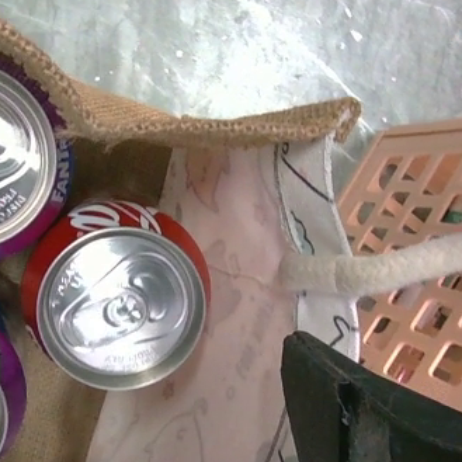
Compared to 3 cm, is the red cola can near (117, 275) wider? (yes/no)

yes

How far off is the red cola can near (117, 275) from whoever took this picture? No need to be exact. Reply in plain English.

I'd say 17 cm.

